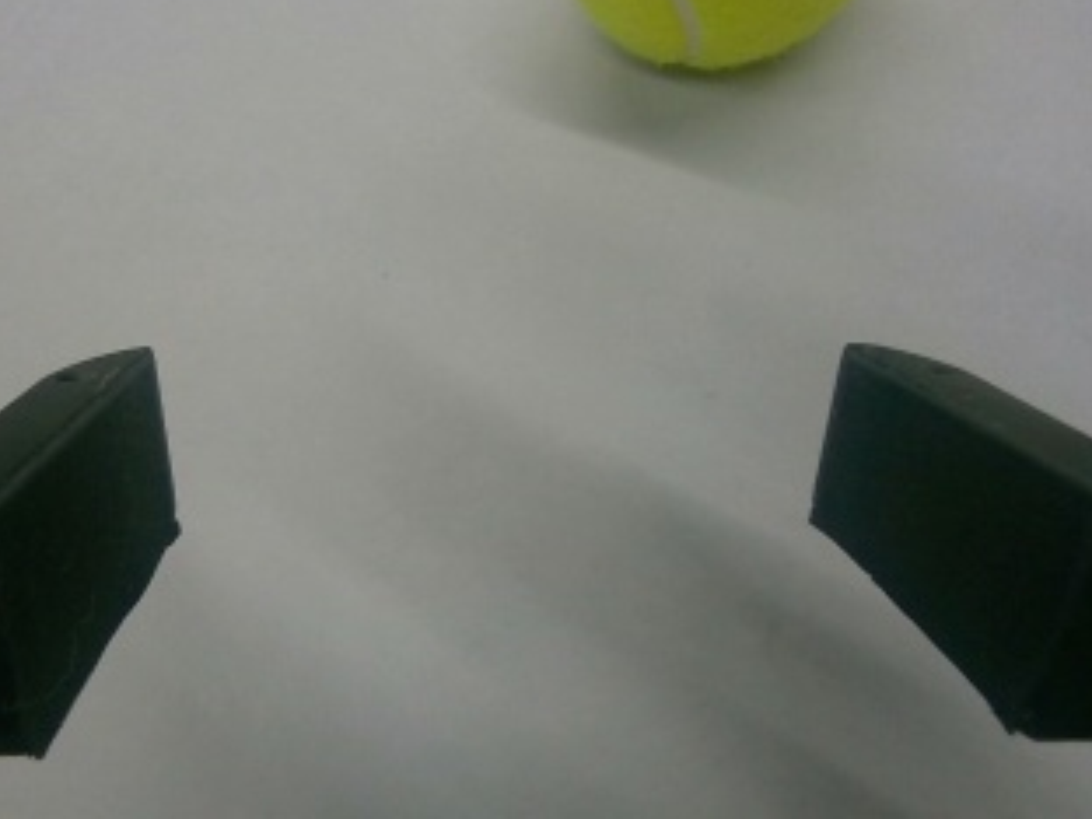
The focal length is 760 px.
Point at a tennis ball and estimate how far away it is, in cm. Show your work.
Position in the image: (705, 22)
Opposite edges: (596, 24), (824, 24)
Apparent span = 824 − 596 = 228 px
Actual span ≈ 4.4 cm
Depth = focal length × actual span ÷ apparent span = 760 × 4.4 ÷ 228 = 14.7 cm
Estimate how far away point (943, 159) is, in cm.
14.8
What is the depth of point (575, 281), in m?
0.154
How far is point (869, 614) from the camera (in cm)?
11.4
